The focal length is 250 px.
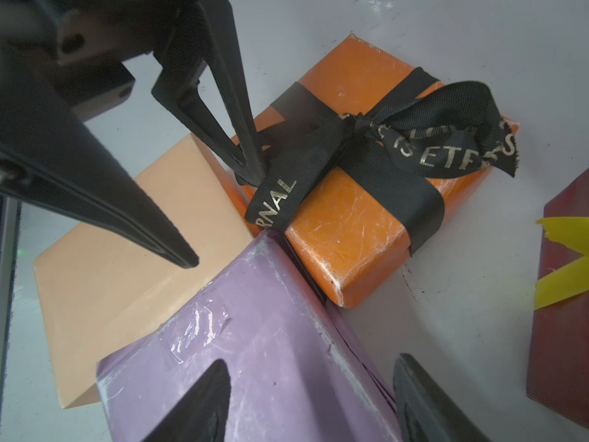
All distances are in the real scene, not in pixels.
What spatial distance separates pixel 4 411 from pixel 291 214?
0.35 m

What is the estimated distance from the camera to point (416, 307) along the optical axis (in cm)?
19.3

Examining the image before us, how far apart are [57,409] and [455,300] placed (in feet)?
1.20

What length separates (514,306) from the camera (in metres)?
0.18

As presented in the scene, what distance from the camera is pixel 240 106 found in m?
0.12

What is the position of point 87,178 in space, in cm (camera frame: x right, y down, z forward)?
(-6.7, -1.3, 7.8)

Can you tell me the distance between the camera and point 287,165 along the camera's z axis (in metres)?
0.16

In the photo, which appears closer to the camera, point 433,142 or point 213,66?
point 213,66

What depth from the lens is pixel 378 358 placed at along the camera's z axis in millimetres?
185

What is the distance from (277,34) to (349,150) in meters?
0.27

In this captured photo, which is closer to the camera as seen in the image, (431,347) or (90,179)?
(90,179)

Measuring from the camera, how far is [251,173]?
0.15m

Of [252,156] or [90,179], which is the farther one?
[252,156]

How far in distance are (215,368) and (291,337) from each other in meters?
0.06

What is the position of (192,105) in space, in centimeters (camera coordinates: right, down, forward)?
(-5.9, -6.3, 14.4)

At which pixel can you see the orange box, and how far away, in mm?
[345, 236], 147 mm

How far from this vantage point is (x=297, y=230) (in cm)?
15.4

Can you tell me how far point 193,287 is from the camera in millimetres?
166
